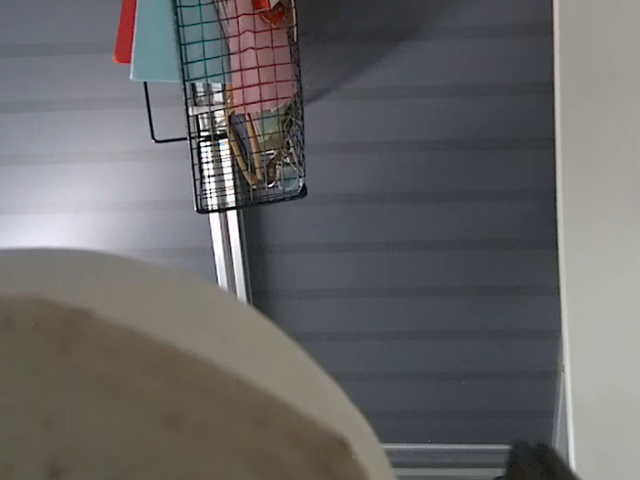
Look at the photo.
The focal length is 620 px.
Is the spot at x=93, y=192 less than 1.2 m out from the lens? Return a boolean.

true

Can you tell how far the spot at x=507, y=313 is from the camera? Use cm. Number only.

63.5

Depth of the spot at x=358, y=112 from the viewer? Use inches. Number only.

22.1

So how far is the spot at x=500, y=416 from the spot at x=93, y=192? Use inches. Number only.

18.5

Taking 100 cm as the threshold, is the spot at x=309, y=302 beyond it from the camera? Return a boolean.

false

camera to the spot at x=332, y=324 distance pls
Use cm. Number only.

66.2

